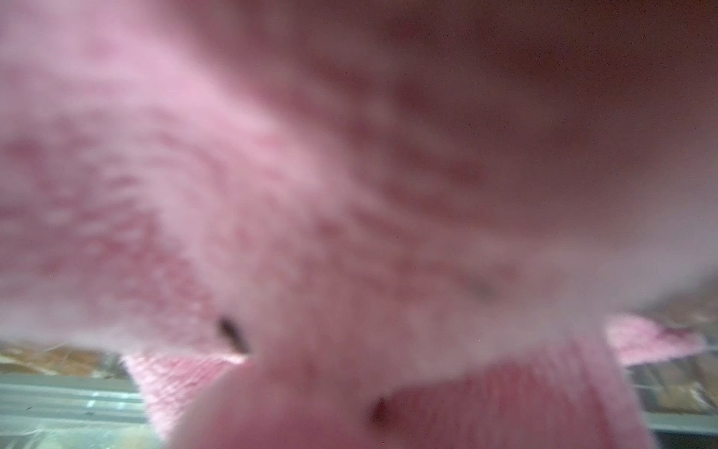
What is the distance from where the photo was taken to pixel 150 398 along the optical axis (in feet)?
0.295

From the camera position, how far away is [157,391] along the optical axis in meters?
0.089

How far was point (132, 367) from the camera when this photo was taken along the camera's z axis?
0.283 ft

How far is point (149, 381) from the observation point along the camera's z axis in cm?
8.8
